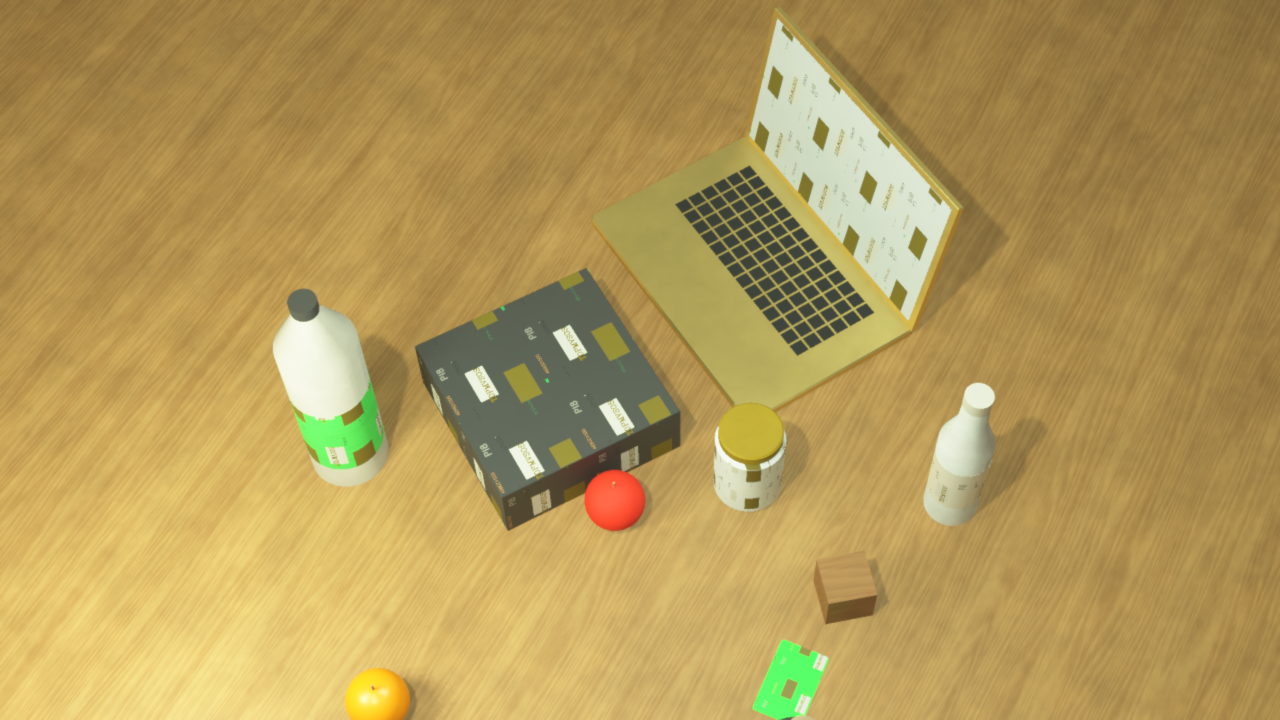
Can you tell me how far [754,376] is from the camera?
2.10 m

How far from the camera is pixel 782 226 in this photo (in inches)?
86.90

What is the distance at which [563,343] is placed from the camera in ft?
6.70

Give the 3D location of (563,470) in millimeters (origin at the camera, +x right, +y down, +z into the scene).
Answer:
(-83, 120, 1963)

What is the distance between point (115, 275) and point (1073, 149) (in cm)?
120.1

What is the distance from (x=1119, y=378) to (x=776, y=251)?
430 millimetres

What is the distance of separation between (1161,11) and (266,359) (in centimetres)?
125.4

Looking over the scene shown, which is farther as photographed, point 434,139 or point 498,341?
point 434,139

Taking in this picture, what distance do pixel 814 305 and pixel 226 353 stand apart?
70.0cm

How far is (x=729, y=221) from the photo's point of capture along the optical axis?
7.260 feet

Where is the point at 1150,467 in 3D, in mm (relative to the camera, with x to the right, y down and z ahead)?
(576, 121, 2036)

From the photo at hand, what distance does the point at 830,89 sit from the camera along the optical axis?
6.820 ft

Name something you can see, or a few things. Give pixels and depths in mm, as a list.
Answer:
- cube (845, 587): 1907 mm
- card (790, 681): 1908 mm

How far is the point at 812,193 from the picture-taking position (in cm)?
219.8

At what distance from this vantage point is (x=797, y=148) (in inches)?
86.15

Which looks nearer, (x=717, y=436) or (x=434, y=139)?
(x=717, y=436)

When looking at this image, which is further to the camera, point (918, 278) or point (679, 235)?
point (679, 235)

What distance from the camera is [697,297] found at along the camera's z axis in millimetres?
2155
